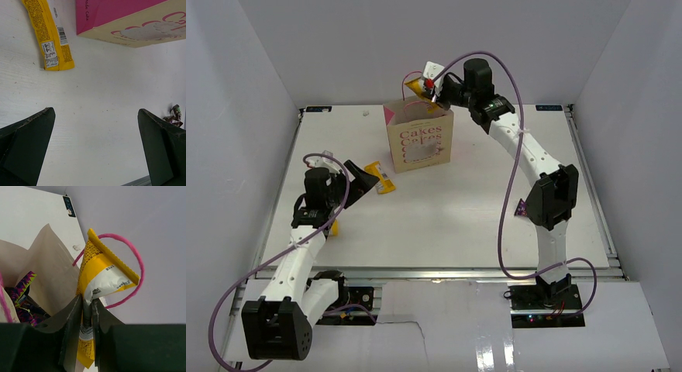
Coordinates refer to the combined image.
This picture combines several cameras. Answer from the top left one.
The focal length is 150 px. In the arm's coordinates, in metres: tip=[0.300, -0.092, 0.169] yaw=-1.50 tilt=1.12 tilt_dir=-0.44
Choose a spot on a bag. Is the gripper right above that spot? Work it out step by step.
Bag: pixel (53, 38)
Going straight down, the gripper lands at: (34, 105)
Offset right in the picture ≈ 0.019 m
Offset up in the picture ≈ 0.112 m
Picture right, in the arm's axes = (cos(yaw), sin(yaw)) = (cos(-1.50), sin(-1.50)) = (0.071, -0.997)
Picture up, in the arm's axes = (-sin(yaw), cos(yaw)) = (0.997, 0.071)
Move = offset right × picture right + offset up × picture up = 0.019 × (0.071, -0.997) + 0.112 × (0.997, 0.071) = (0.113, -0.011) m
New position = tip + move = (0.300, -0.092) + (0.113, -0.011) = (0.413, -0.103) m
Distance to move = √(0.113² + (-0.011)²) = 0.114 m
Lined up (within 0.02 m)? 0.114 ≥ 0.02, so no
